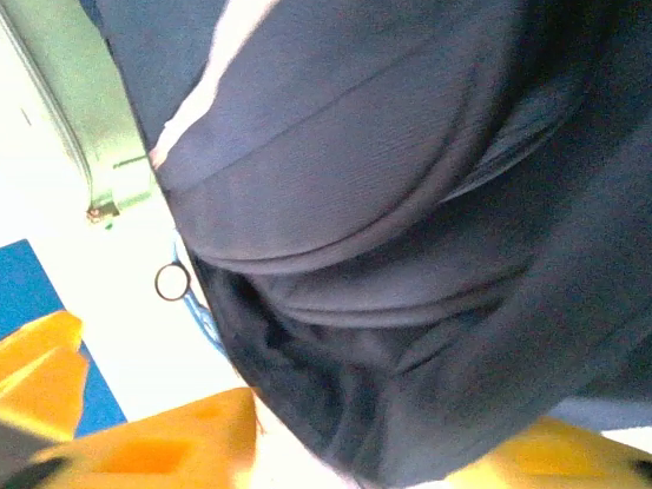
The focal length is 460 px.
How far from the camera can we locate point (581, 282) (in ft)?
0.232

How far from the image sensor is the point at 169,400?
675 millimetres

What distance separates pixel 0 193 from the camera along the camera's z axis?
60.3cm

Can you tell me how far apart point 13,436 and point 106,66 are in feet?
0.909

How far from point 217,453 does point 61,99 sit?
13.77 inches

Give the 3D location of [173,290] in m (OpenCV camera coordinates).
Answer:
(-0.182, 0.055, 0.558)

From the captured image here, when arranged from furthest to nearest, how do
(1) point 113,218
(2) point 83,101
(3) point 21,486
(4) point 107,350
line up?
1. (4) point 107,350
2. (1) point 113,218
3. (2) point 83,101
4. (3) point 21,486

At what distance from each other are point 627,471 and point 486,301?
3.7 centimetres

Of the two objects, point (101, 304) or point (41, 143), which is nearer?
point (41, 143)

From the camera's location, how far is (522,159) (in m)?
0.090

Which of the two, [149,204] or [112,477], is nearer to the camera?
[112,477]

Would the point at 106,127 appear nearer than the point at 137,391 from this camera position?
Yes

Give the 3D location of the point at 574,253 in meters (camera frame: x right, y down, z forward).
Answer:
(0.040, 0.002, 0.072)

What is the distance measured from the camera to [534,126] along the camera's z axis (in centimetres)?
8.7

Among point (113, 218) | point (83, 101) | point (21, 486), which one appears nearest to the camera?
point (21, 486)

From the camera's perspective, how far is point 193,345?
0.700 m

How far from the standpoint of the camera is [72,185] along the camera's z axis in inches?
14.80

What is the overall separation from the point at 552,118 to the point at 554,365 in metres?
0.046

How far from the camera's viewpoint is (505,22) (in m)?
0.079

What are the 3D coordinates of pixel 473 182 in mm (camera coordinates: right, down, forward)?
(31, -13, 95)

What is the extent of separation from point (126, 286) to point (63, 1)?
403 millimetres

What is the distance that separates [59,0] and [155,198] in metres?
0.178

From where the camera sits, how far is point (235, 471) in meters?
0.075
